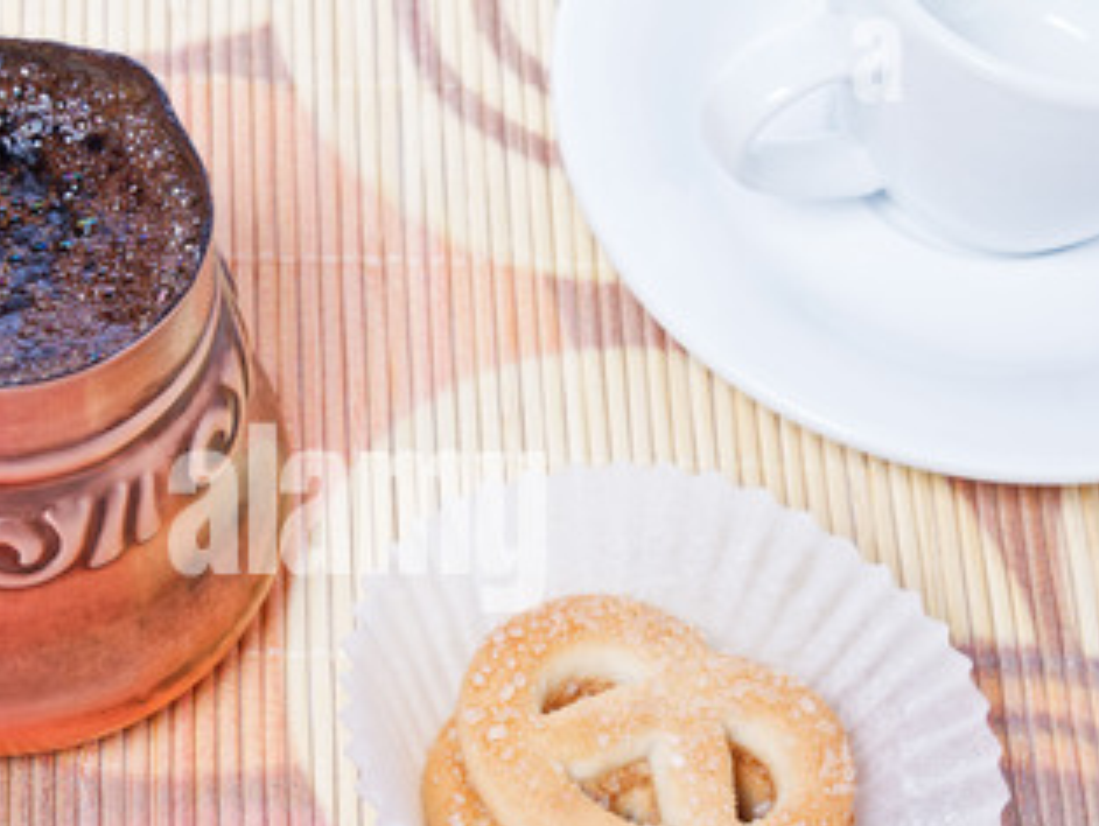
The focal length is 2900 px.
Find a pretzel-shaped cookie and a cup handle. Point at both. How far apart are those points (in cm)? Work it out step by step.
Pretzel-shaped cookie: pixel (656, 733), depth ≈ 36.9 cm
Cup handle: pixel (771, 99), depth ≈ 38.4 cm
Difference across the image ≈ 8.5 cm
Depth difference = 38.4 - 36.9 = 1.5 cm
Total distance = sqrt(difference across the image^2 + depth difference^2) = sqrt(8.5^2 + 1.5^2) = 8.6 cm
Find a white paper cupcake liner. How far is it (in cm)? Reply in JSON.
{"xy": [743, 614], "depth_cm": 39.7}
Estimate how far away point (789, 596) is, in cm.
39.6
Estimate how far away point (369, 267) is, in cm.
42.4
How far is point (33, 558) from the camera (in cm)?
35.1
